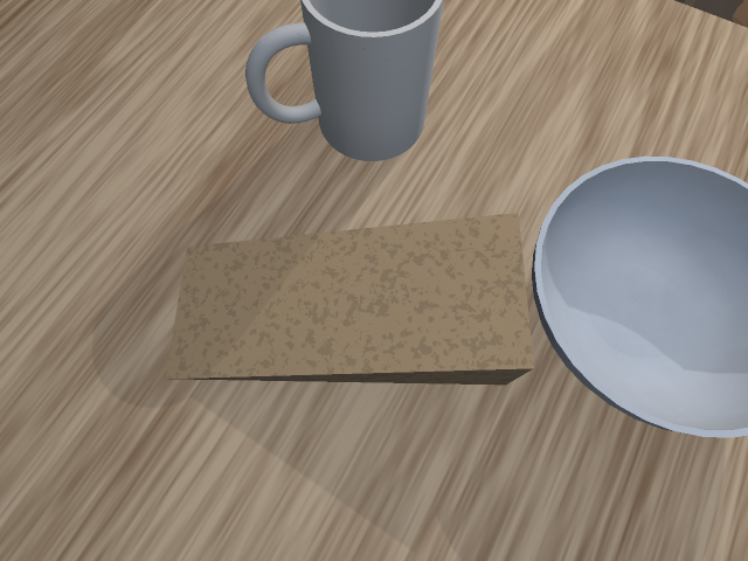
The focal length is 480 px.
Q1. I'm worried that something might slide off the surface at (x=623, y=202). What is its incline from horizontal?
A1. 55°

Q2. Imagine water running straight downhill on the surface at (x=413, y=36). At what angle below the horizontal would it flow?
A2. 90°

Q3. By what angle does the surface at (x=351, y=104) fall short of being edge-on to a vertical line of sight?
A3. 0°

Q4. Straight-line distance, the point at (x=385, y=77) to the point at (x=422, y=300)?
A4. 0.11 metres

